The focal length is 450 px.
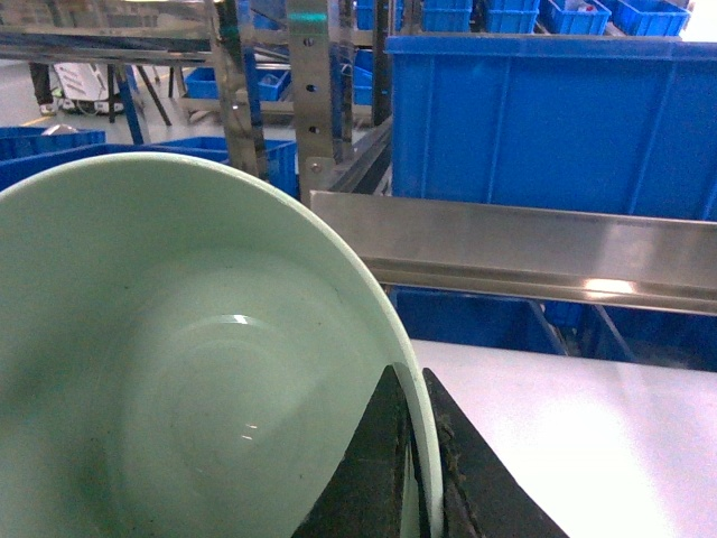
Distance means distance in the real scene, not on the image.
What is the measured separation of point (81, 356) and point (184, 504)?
0.048 m

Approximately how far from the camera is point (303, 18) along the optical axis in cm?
49.1

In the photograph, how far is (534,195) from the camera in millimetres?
445

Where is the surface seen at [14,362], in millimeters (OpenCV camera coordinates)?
(-86, 21, 108)

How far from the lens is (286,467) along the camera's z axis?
4.49 inches

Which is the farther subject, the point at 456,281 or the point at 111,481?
the point at 456,281

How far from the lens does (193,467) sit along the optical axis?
0.119 metres

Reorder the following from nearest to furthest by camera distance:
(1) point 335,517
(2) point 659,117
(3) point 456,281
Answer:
(1) point 335,517 → (2) point 659,117 → (3) point 456,281

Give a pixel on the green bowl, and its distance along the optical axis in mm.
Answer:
[169,370], 122 mm

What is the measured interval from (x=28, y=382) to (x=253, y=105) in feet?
1.639

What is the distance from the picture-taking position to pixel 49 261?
9.9 centimetres

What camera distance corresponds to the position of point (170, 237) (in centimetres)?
10.7

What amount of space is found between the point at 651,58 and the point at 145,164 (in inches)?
16.94

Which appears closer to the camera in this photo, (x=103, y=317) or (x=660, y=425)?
(x=103, y=317)

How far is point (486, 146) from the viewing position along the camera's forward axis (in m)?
0.427

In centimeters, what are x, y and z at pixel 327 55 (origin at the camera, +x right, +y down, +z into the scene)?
(-4.5, -25.3, 50.7)

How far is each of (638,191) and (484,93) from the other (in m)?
0.175

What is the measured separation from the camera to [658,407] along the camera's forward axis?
483mm
